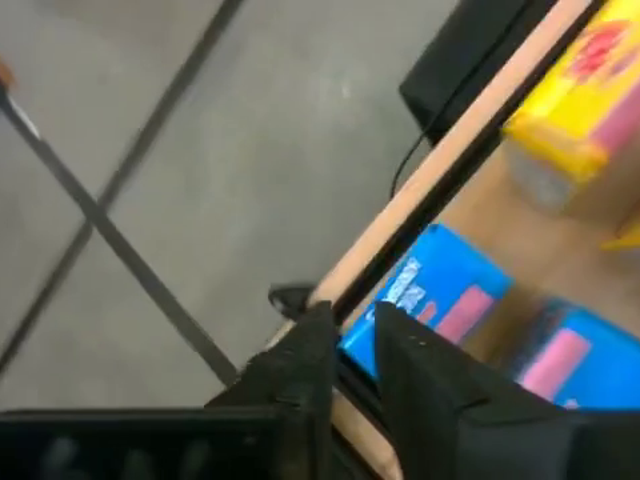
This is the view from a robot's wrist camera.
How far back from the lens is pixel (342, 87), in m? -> approx. 1.290 meters
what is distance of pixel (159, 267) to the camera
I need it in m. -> approx. 1.527 meters
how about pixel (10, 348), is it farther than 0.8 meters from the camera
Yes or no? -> yes
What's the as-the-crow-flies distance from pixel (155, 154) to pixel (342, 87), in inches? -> approx. 28.5 inches
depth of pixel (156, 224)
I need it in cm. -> approx. 153.7 centimeters
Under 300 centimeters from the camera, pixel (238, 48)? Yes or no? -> yes
